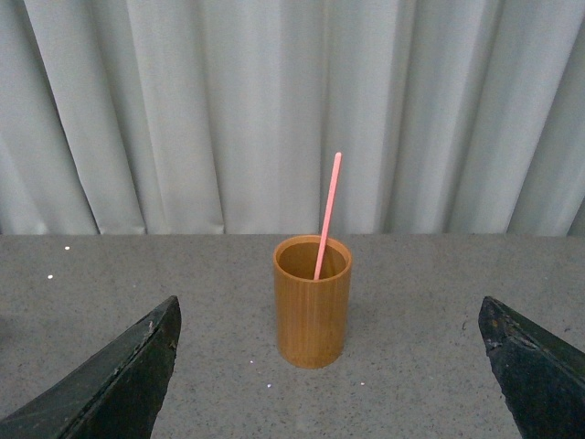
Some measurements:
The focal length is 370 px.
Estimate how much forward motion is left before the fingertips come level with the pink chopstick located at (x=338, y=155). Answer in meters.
0.306 meters from the fingertips.

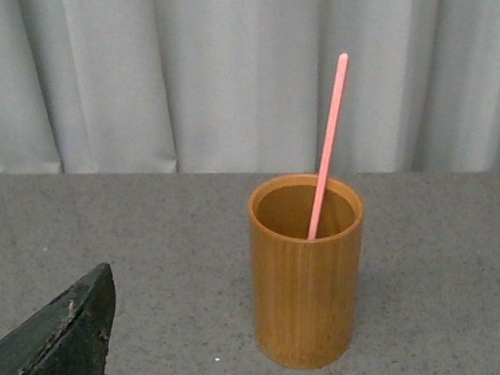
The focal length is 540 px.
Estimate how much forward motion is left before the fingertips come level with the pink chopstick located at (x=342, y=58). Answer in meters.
0.307 meters from the fingertips.

